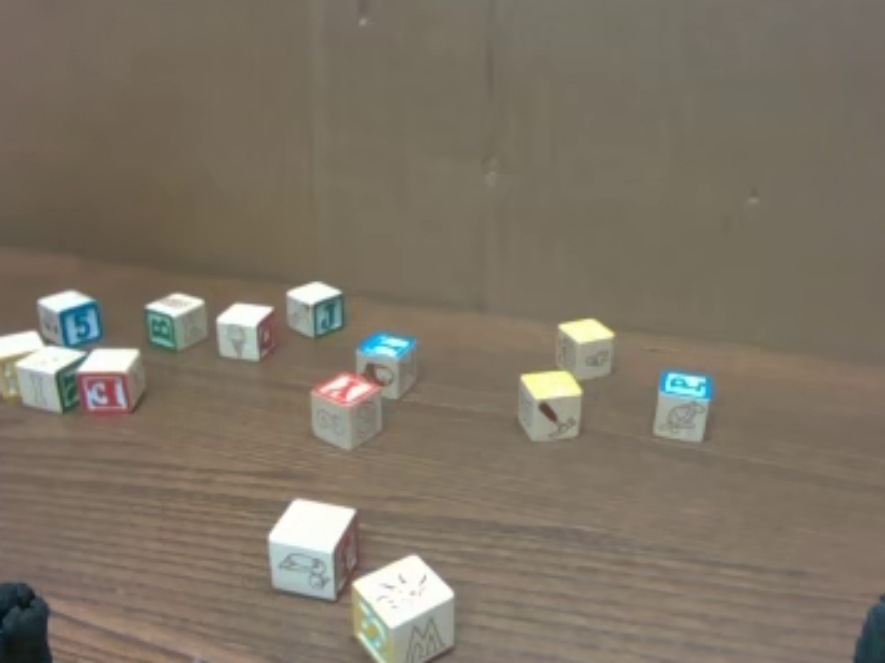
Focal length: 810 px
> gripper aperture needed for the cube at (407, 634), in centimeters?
My estimate is 4.2cm.
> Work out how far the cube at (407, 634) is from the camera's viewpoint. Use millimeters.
It's roughly 312mm from the lens.
